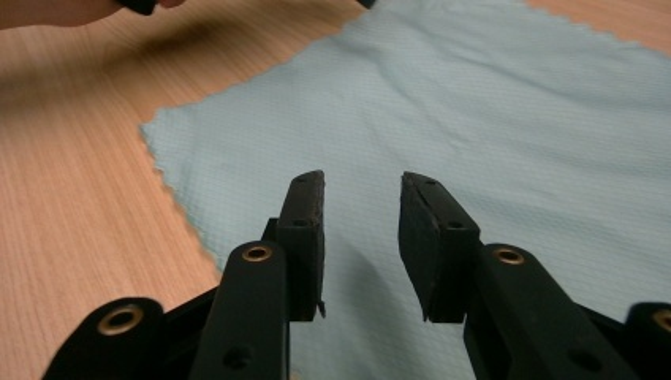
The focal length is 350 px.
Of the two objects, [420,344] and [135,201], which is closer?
[420,344]

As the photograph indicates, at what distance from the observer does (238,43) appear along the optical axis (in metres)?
0.23

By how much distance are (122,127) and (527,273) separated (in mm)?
202

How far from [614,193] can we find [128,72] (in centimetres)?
26.9

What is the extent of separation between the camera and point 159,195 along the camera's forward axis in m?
0.16

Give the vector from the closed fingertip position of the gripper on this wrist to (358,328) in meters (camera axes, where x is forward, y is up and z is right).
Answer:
(0.004, -0.040, -0.001)

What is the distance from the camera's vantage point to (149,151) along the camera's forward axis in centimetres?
17.5

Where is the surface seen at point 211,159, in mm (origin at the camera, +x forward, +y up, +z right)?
(168, 15, -60)

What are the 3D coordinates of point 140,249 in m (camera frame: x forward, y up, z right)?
(0.142, -0.025, -0.081)

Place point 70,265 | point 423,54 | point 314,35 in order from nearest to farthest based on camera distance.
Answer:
1. point 70,265
2. point 423,54
3. point 314,35

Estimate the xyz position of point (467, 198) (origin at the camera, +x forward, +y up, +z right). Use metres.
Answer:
(0.143, -0.004, 0.055)

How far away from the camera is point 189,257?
13.8cm

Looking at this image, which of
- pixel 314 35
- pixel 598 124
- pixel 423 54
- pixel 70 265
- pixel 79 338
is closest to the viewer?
pixel 79 338

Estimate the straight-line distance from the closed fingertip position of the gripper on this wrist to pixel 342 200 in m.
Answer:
0.04

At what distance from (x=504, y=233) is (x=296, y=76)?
0.456 feet

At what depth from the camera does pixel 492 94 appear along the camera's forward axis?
18.0 cm

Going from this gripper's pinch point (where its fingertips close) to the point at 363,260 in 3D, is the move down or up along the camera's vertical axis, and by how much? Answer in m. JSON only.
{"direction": "down", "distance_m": 0.020}

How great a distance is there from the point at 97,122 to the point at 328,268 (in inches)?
6.28

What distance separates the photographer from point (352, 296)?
4.82 inches

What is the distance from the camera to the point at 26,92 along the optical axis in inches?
8.40

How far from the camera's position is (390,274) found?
126mm

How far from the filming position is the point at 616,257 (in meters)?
0.12

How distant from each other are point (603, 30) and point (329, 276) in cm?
22.1

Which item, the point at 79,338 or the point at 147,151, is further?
the point at 147,151

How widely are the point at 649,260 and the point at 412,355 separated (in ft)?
0.30

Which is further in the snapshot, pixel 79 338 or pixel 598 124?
pixel 598 124

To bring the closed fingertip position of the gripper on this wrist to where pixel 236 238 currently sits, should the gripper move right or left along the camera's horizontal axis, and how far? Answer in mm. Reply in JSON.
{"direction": "left", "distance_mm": 49}
